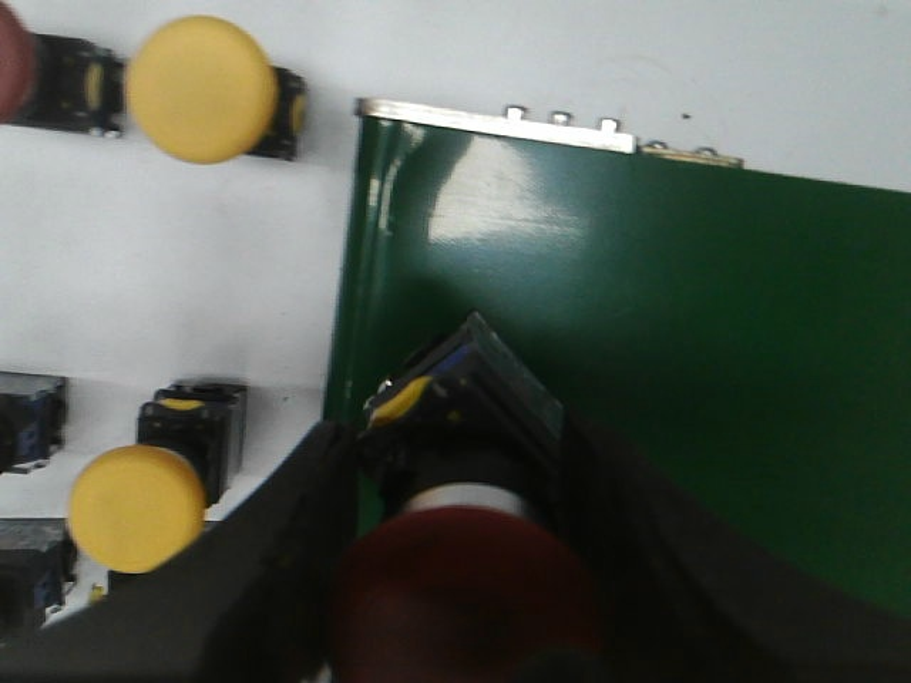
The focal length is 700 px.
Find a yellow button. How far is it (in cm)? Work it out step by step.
Location: (201, 78)
Edges: (153, 140), (254, 39)
Apparent size = √((254 - 153)² + (140 - 39)²) = 143 px
Actual size ≈ 3.8 cm
Depth = focal length · actual size / apparent size = 700 · 3.8 / 143 = 18.6 cm
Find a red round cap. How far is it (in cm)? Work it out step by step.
Location: (453, 594)
Edges: (333, 594), (597, 594)
Apparent size = 597 - 333 = 264 px
Actual size ≈ 3.7 cm
Depth = focal length · actual size / apparent size = 700 · 3.7 / 264 = 9.8 cm
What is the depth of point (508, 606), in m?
0.095
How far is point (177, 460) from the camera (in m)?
0.207
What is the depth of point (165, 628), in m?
0.063
